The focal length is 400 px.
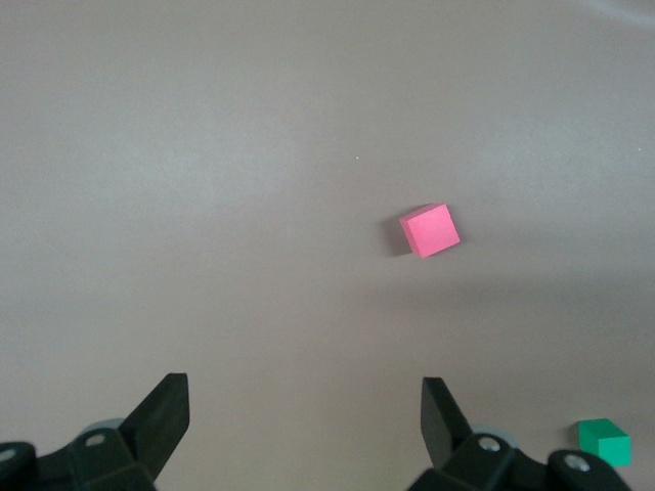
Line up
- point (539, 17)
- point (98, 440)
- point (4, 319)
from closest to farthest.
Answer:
1. point (98, 440)
2. point (539, 17)
3. point (4, 319)

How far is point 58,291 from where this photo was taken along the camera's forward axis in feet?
2.062

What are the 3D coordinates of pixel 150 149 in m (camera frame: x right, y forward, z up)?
(-0.274, 0.601, 0.152)

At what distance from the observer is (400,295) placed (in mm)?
634

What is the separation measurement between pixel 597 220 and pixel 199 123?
0.635m

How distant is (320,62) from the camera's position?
58.6 centimetres

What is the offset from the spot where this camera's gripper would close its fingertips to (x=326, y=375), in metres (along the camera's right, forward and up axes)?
(0.004, 0.487, -0.145)

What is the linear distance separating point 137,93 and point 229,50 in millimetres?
153

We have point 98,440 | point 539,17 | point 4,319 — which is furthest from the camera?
point 4,319

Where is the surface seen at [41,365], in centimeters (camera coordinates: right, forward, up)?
(-47.5, 64.5, -19.0)

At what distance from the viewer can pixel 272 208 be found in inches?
24.16

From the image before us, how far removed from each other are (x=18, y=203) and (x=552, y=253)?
0.839 meters

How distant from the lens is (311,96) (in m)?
0.592

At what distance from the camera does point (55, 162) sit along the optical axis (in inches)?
23.69

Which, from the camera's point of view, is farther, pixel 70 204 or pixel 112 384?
pixel 112 384

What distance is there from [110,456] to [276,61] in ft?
1.931

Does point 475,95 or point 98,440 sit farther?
point 475,95

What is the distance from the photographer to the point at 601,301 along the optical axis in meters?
0.637

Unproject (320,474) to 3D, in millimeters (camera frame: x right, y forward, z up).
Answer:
(-17, 676, -385)

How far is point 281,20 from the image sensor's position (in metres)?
0.578

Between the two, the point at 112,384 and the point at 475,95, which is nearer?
the point at 475,95

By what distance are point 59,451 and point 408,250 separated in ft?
1.830

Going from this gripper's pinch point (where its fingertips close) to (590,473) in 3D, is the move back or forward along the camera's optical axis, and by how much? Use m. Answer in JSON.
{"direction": "back", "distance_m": 0.072}

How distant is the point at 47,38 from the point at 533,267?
32.06 inches

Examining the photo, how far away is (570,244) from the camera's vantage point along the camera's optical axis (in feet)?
2.048

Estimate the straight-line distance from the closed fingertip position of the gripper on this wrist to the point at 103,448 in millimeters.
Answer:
80

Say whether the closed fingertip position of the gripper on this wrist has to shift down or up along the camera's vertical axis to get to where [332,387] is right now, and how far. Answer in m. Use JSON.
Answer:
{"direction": "down", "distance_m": 0.165}
